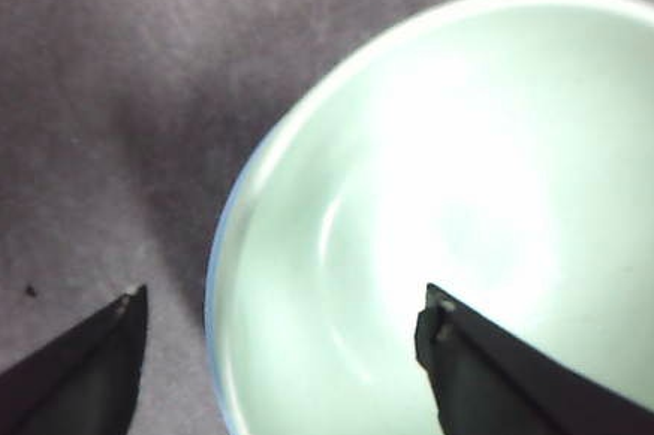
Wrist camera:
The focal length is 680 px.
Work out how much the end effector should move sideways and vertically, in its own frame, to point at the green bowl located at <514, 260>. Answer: right 7.7 cm / down 3.7 cm
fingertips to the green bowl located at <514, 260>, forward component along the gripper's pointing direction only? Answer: about 8.9 cm
